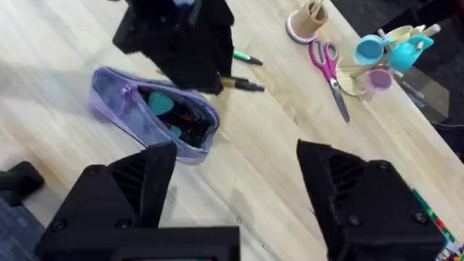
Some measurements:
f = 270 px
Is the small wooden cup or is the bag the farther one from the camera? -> The small wooden cup.
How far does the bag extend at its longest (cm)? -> ~21.2 cm.
